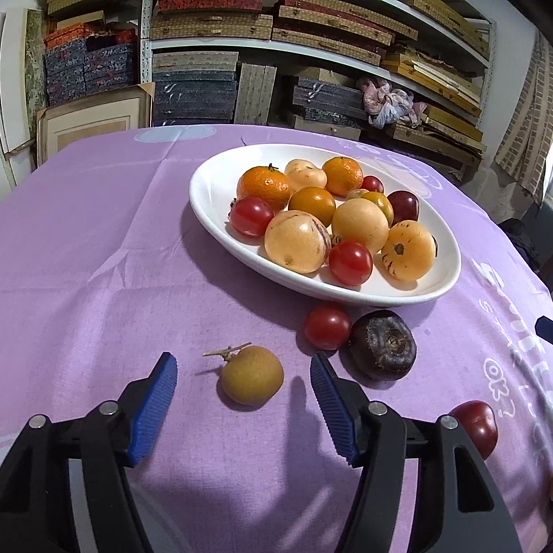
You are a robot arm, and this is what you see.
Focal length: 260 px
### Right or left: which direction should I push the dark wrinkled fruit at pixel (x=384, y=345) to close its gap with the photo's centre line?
Left

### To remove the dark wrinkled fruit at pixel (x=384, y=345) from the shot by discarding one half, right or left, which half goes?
Right

